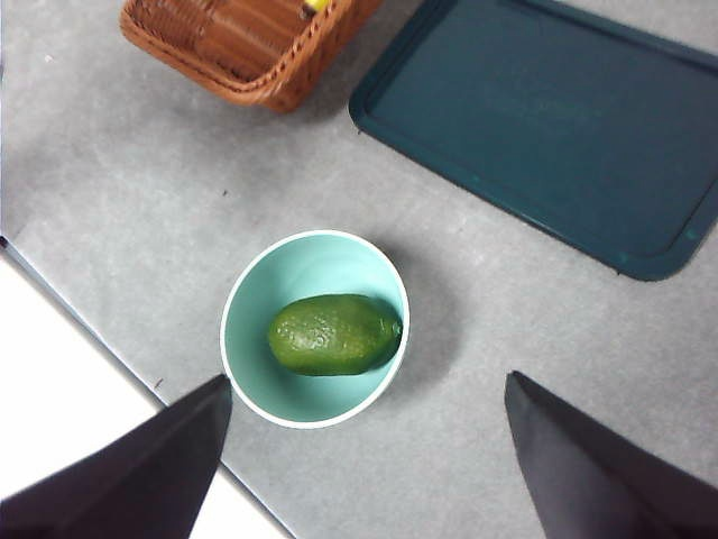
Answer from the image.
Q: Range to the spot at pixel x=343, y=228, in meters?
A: 0.382 meters
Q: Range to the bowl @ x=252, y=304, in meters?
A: 0.332 meters
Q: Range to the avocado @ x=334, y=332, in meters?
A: 0.300 meters
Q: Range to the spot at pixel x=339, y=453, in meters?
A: 0.330 meters
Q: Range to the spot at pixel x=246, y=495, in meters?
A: 0.336 meters
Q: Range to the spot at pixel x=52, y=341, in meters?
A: 0.416 meters
